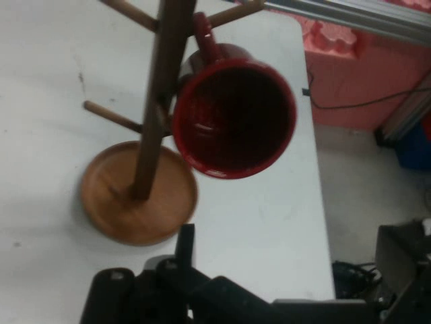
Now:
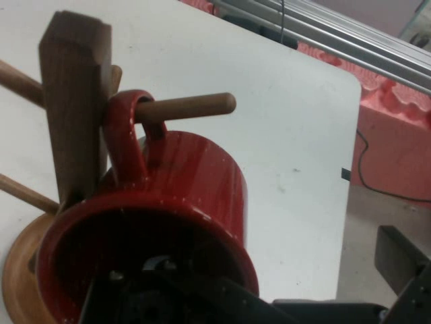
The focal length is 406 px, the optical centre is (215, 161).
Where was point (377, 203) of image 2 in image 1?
[327, 134]
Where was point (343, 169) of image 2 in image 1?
[303, 89]
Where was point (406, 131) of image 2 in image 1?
[338, 64]
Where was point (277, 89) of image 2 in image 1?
[237, 38]
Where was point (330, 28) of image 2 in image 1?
out of view
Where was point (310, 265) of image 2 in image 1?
[298, 158]
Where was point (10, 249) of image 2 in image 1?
[82, 184]
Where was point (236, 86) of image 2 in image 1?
hidden
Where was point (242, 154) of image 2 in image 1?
hidden
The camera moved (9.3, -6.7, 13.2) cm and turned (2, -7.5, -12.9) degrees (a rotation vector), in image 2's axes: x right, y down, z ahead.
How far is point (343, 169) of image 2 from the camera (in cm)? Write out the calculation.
In image 1: (303, 89)
Lens distortion: small
With the camera's turn undone = (303, 89) rotated by (-2, 7.5, 12.9) degrees = (373, 129)
Parallax in y = 129 − 169 = -40 px
Pixels from centre = 129 − 161 = -32 px
Depth = (focal length × move down − pixels from centre × move ahead) ÷ parallax = (406 × (-6.7) − (-32) × 13.2) ÷ (-40) = (-2720.2 − (-422.4)) ÷ (-40) = -2297.8 ÷ (-40) = 57.4 cm
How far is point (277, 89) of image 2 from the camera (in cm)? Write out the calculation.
In image 1: (237, 38)
Lens distortion: small
With the camera's turn undone = (237, 38) rotated by (-2, 7.5, 12.9) degrees = (316, 65)
Parallax in x = 316 − 277 = 39 px
Pixels from centre = 316 − 215 = 101 px
Depth = (focal length × move right − pixels from centre × move ahead) ÷ parallax = (406 × 9.3 − 101 × 13.2) ÷ 39 = (3775.8 − 1333.2) ÷ 39 = 2442.6 ÷ 39 = 62.6 cm
